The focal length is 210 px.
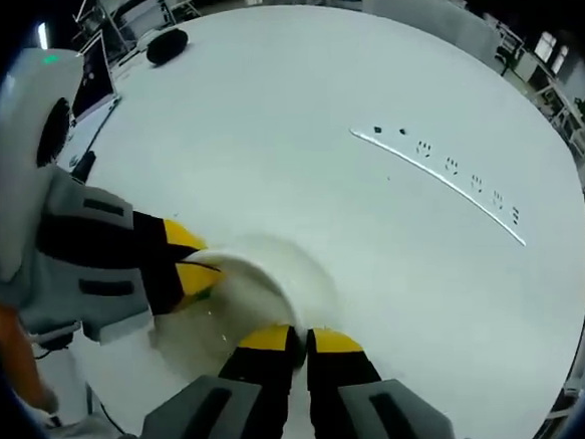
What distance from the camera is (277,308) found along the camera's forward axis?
0.381 ft

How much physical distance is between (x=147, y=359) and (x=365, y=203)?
0.996 feet

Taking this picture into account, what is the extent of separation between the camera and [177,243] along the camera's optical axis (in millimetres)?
110

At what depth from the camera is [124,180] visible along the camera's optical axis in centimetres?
25.6

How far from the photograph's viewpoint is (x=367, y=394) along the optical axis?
0.154 ft

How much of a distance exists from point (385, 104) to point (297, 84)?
0.13 meters

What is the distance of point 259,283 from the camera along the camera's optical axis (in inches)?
4.71

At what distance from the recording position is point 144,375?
156 millimetres

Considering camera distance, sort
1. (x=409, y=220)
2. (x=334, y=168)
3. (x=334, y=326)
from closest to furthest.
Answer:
(x=334, y=326) < (x=409, y=220) < (x=334, y=168)

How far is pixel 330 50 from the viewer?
30.4cm

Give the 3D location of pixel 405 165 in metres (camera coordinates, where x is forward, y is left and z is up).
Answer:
(0.206, -0.125, 0.061)

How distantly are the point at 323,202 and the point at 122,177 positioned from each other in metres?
0.32

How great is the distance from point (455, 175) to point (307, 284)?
21.3cm

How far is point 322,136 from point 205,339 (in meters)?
0.23

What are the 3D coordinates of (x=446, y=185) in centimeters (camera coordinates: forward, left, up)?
(19.2, -17.3, 4.1)

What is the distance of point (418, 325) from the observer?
15.1cm

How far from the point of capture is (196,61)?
361mm

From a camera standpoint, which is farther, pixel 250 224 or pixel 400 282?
pixel 250 224

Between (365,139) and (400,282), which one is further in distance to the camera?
(365,139)

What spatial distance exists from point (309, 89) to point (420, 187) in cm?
20.0

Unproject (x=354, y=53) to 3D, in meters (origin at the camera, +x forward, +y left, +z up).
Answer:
(0.295, -0.113, 0.313)

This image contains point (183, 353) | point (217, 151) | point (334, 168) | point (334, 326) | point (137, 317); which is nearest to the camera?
point (137, 317)

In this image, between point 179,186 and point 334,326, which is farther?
point 179,186
